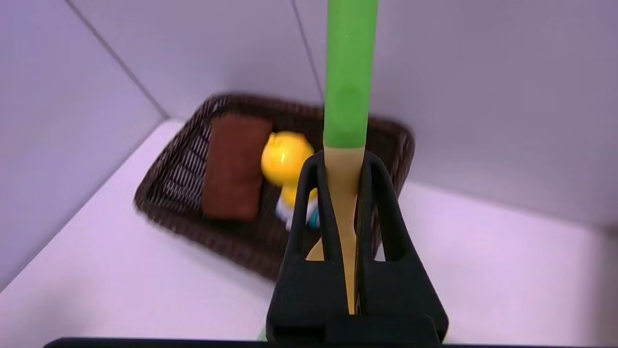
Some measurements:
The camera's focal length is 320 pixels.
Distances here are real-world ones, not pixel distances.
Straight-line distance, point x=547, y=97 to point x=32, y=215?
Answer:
66.7 cm
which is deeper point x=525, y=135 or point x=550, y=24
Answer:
point x=525, y=135
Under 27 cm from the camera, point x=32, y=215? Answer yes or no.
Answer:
no
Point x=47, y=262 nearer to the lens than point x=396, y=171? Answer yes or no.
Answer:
no
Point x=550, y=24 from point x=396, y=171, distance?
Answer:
15.3 cm
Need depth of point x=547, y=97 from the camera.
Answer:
24.0 cm
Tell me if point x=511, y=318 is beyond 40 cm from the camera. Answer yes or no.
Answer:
no
